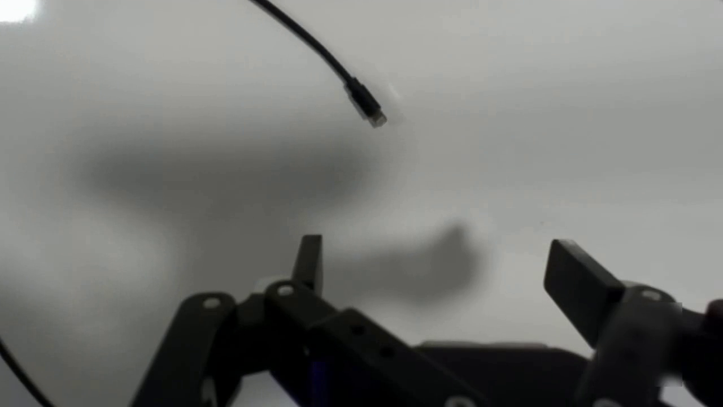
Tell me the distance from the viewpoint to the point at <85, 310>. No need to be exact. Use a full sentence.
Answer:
The point at <85, 310> sits 27 cm from the camera.
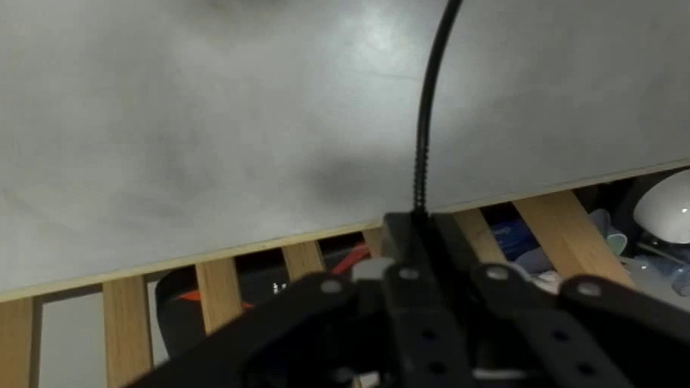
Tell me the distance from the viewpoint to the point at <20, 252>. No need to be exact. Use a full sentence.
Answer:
The point at <20, 252> sits 21 cm from the camera.
